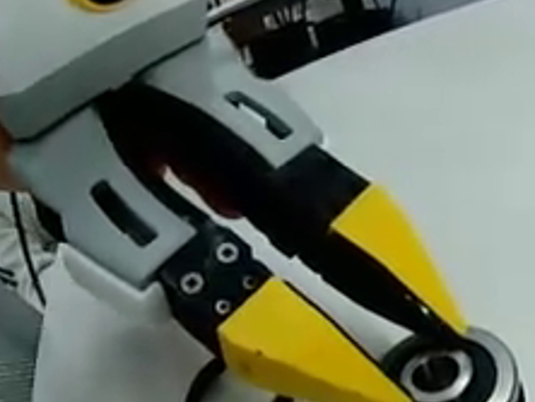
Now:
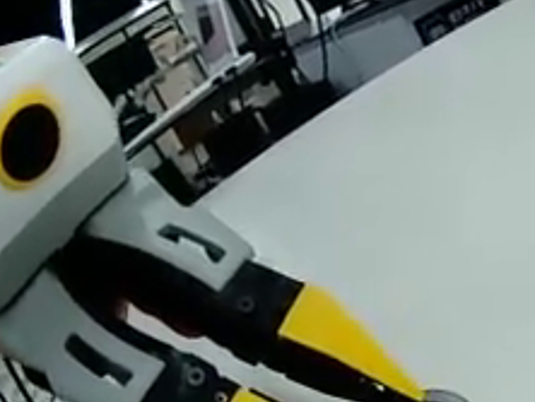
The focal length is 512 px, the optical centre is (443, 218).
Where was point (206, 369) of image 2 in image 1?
[240, 247]
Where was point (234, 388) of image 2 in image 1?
[267, 275]
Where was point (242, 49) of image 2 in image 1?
out of view
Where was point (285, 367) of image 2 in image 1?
[323, 267]
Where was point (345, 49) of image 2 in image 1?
out of view
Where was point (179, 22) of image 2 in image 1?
out of view
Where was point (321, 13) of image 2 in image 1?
out of view
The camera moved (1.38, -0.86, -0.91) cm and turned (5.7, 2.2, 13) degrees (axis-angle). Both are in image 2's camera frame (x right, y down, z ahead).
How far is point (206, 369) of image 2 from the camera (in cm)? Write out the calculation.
In image 1: (240, 247)
Lens distortion: too large to triangulate
Depth by eye ≈ 12.7 cm
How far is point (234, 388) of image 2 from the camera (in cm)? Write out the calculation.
In image 1: (267, 275)
Lens distortion: too large to triangulate
Depth by eye ≈ 12.5 cm
